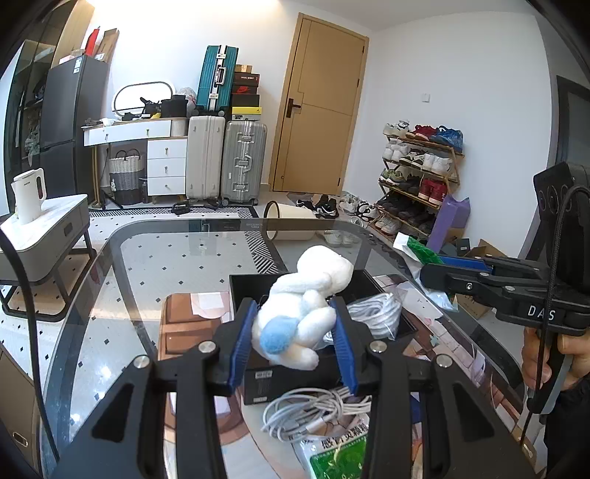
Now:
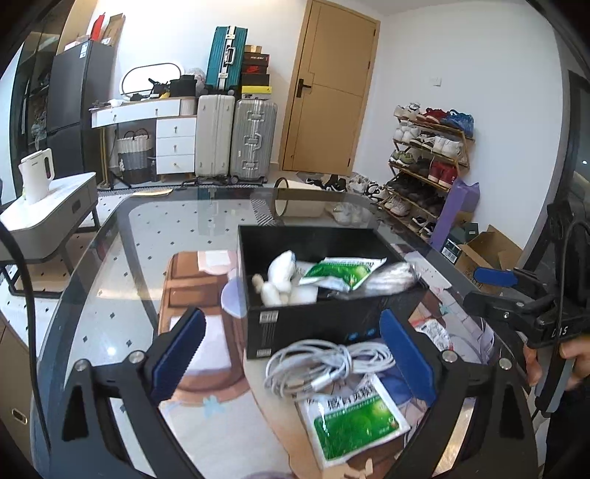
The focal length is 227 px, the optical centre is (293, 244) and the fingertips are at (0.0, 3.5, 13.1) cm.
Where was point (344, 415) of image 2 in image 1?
[337, 453]
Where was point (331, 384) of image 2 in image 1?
[325, 425]
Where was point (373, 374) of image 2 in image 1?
[364, 414]
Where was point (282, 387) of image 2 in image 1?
[279, 431]
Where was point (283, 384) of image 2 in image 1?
[280, 428]
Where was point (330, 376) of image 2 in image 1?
[323, 420]
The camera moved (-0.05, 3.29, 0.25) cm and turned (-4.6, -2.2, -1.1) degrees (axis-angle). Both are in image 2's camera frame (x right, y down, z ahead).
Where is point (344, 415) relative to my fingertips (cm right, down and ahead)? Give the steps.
In image 1: (337, 453)
Lens distortion: too large to triangulate
Depth ≈ 13.6 cm
Right of the camera ≈ 4.0 cm
Down from the camera ≈ 13.3 cm
Offset = (right, down, depth) − fingertips = (4.0, 13.3, 13.6) − (0.0, 3.5, 13.1) = (4.0, 9.8, 0.5) cm
Between the fingers? no
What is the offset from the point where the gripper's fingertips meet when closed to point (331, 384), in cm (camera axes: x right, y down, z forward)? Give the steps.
In image 1: (325, 425)
Lens distortion: too large to triangulate
Depth ≈ 17.3 cm
Right of the camera ≈ 3.4 cm
Down from the camera ≈ 12.6 cm
Offset = (right, down, depth) − fingertips = (3.4, 12.6, 17.3) − (0.0, 3.5, 13.1) = (3.4, 9.1, 4.2) cm
Between the fingers? no
